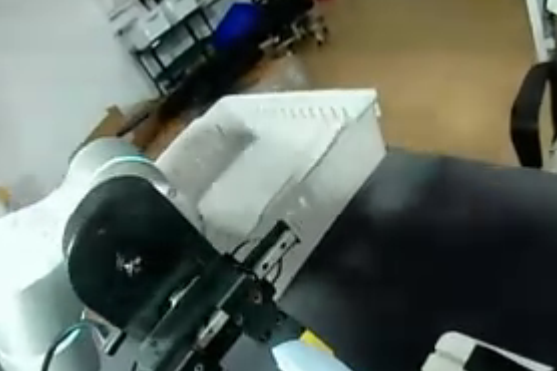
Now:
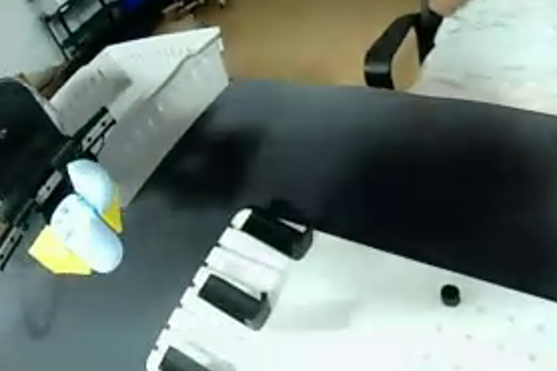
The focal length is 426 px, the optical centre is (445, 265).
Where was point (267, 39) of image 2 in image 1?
[372, 78]
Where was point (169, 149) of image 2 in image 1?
[323, 234]
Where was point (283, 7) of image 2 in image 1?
[385, 44]
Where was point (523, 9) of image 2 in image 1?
out of view
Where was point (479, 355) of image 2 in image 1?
out of view
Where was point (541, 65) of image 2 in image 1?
out of view
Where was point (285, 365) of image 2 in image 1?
out of view
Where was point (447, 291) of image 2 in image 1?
out of view
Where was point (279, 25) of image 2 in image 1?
[383, 63]
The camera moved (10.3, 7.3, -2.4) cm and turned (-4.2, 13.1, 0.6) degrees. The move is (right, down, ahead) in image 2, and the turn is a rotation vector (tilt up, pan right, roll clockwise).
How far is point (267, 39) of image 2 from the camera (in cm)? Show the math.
In image 1: (372, 78)
Lens distortion: too large to triangulate
Depth ≈ 197.8 cm
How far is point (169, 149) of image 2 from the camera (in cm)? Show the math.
In image 1: (323, 234)
Lens distortion: too large to triangulate
Depth ≈ 40.3 cm
